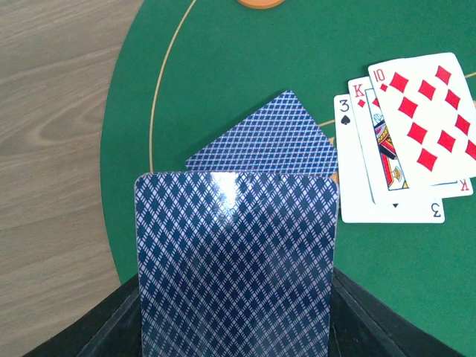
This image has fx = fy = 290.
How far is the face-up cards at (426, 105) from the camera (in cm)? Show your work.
True span ~ 8.3 cm
Endpoints: (411, 58), (452, 181)
Span in the image = sqrt((452 - 411)**2 + (181 - 58)**2) = 130 px
Depth = focal length * true span / span in the image = 290 * 8.3 / 130 = 18.5 cm
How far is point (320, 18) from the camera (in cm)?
20.7
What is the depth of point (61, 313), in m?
0.186
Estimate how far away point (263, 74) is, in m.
0.203
